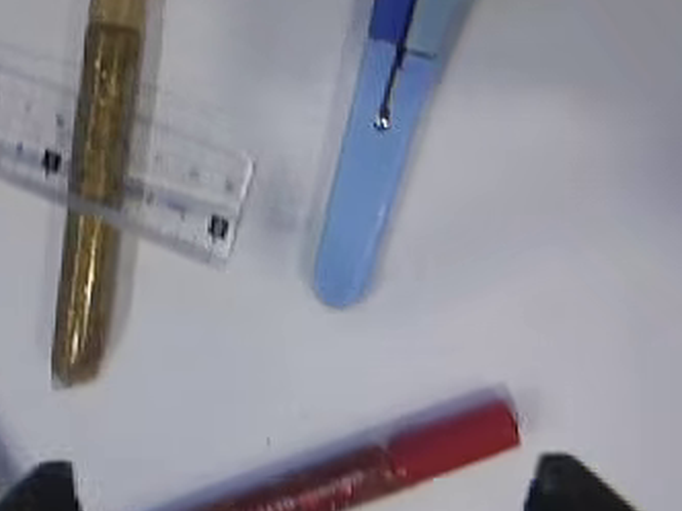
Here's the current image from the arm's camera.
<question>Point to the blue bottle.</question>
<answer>no blue bottle in view</answer>
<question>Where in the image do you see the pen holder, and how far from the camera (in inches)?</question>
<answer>not visible</answer>
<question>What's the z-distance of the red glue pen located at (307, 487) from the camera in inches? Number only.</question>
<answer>10.6</answer>
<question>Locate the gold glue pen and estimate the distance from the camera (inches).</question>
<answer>(101, 130), 10.3 inches</answer>
